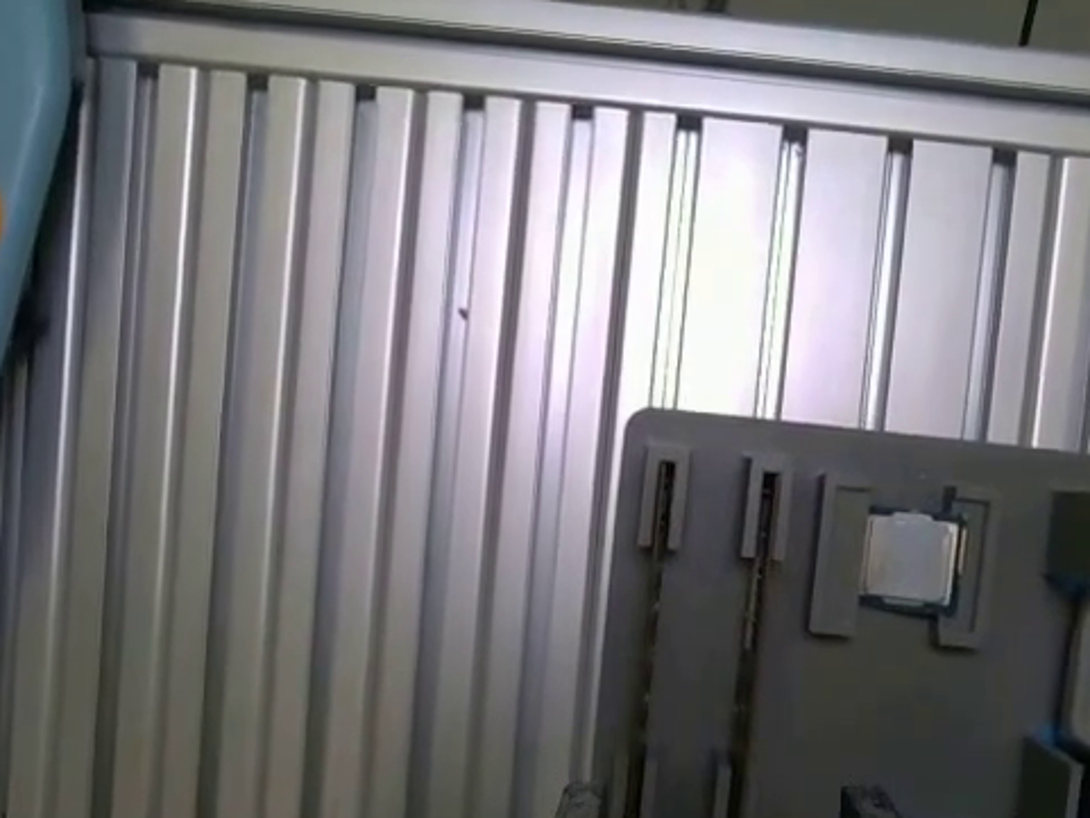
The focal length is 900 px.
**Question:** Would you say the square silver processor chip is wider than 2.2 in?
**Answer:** no

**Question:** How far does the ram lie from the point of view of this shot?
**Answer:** I'd say 12.9 in.

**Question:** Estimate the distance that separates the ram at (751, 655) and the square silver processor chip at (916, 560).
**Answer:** It comes to 2.7 in.

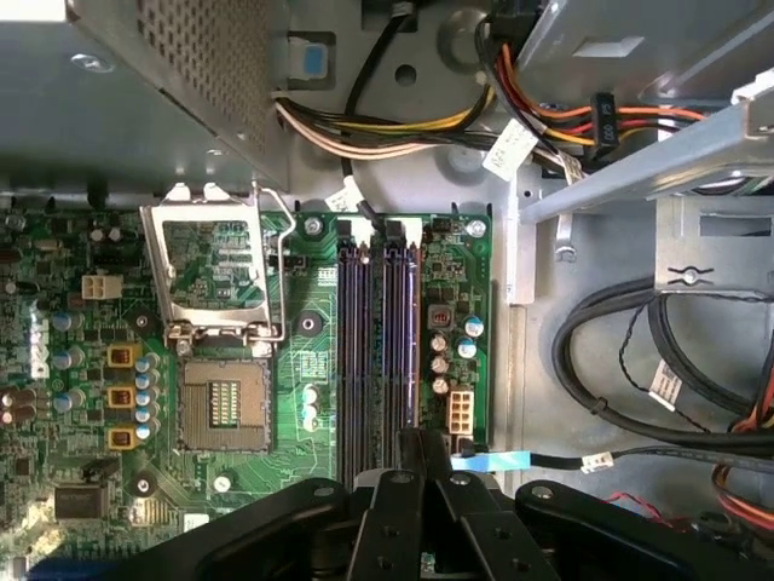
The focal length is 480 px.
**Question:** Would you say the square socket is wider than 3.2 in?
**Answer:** no

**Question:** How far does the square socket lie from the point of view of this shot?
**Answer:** I'd say 8.4 in.

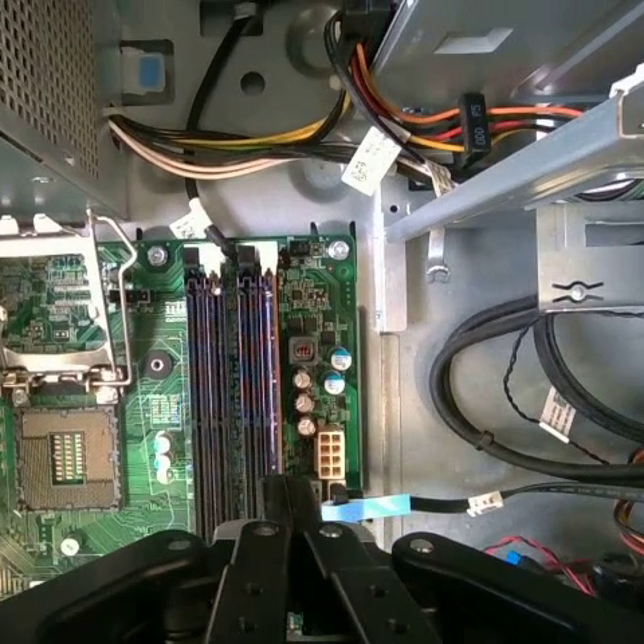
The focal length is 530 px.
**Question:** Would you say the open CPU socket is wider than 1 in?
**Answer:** yes

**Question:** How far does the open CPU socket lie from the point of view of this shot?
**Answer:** I'd say 8.4 in.

